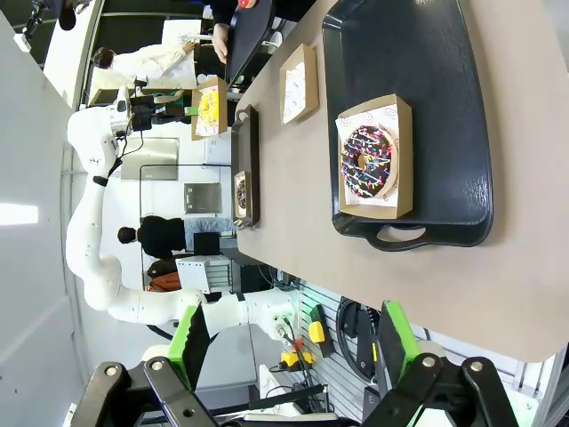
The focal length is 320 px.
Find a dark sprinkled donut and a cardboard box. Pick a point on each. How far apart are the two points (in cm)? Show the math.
Dark sprinkled donut: pixel (366, 151), depth: about 38.6 cm
Cardboard box: pixel (404, 182), depth: about 35.7 cm
Difference in the image plane: about 5.6 cm
Depth difference = 38.6 - 35.7 = 2.9 cm
Straight-line distance = sqrt(difference in the image plane^2 + depth difference^2) = sqrt(5.6^2 + 2.9^2) = 6.3 cm
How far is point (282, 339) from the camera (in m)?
1.068
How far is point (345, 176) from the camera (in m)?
0.437
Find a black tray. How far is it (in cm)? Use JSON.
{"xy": [405, 48], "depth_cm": 35.3}
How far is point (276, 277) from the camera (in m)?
1.187
